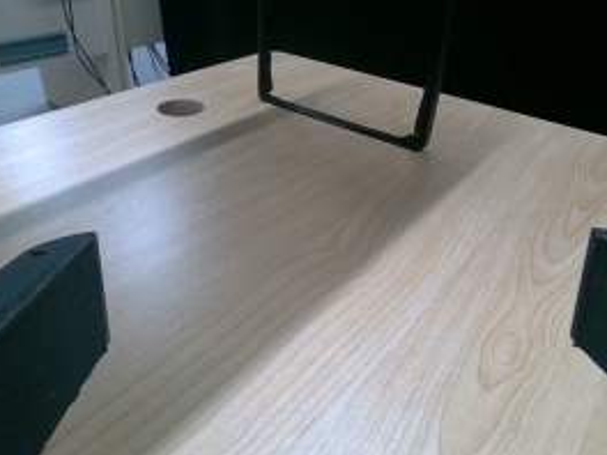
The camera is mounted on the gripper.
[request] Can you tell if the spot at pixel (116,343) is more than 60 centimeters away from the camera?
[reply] no
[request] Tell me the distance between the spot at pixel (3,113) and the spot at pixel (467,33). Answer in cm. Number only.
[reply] 188.2
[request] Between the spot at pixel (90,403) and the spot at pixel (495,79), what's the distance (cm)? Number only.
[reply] 100.6
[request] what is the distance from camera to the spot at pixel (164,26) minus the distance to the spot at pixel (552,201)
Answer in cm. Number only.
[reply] 127.6
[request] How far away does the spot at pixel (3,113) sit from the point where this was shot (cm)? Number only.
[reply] 202.5
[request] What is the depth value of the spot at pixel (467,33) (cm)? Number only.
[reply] 102.4
